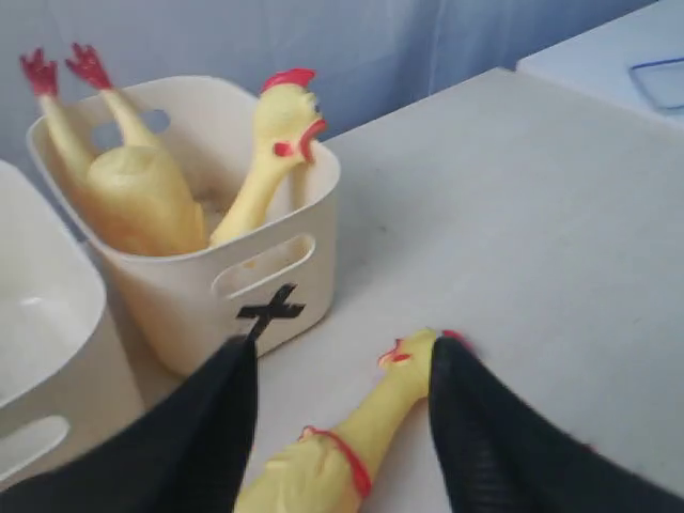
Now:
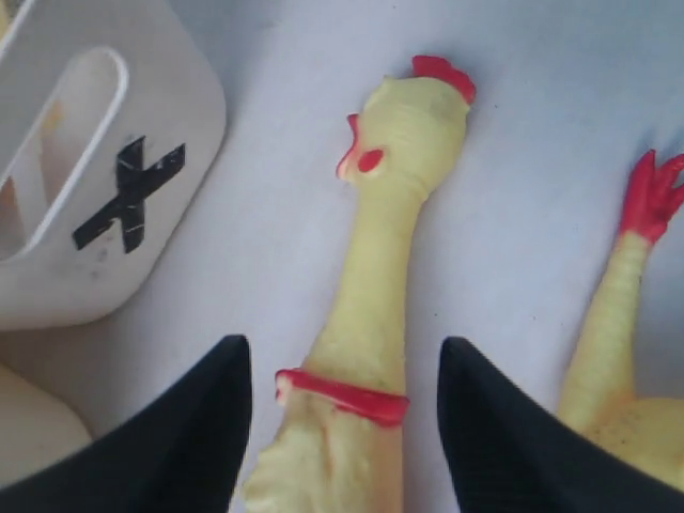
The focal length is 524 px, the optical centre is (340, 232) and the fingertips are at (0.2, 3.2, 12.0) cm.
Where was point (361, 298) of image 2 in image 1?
[370, 415]
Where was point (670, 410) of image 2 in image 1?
out of view
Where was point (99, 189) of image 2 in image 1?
[265, 295]
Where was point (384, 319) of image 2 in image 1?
[378, 430]
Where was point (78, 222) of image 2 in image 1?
[248, 302]
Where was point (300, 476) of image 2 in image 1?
[304, 461]
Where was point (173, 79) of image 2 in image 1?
[322, 269]
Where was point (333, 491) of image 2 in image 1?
[318, 480]
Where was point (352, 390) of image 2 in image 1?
[346, 447]
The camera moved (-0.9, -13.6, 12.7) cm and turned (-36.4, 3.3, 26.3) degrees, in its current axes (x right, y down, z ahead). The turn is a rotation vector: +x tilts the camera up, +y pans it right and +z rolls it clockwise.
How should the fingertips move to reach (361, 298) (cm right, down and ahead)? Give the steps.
Same point in image 1: (370, 415)
Lens distortion: small
Corrected for the turn = (370, 415) rotated by (36.4, -3.3, -26.3) degrees = (340, 57)
Disparity in y = 57 - 298 = -241 px
Pixels from centre = 57 - 232 = -175 px
Depth = (focal length · move down - pixels from centre · move ahead) / disparity = (524 · (-13.6) - (-175) · 12.7) / (-241) = (-7126.4 - (-2222.5)) / (-241) = -4903.9 / (-241) = 20.3 cm
Right of the camera = (x - centre x) · depth / focal length = (361 - 340) · 20.3 / 524 = 0.8 cm
Down from the camera = (y - centre y) · depth / focal length = (298 - 232) · 20.3 / 524 = 2.6 cm
Offset = (right, down, depth) - fingertips = (0.8, 2.6, 20.3) - (0.2, 3.2, 12.0) = (0.6, -0.6, 8.3) cm
Between the fingers? no
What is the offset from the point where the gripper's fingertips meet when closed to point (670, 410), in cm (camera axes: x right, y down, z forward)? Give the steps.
Same point in image 1: out of view, so can't triangulate
Estimated depth ≈ 17.4 cm
Right of the camera ≈ 10.8 cm
Down from the camera ≈ 5.8 cm
Offset = (right, down, depth) - fingertips = (10.8, 5.8, 17.4) - (0.2, 3.2, 12.0) = (10.6, 2.6, 5.4) cm
Between the fingers? no
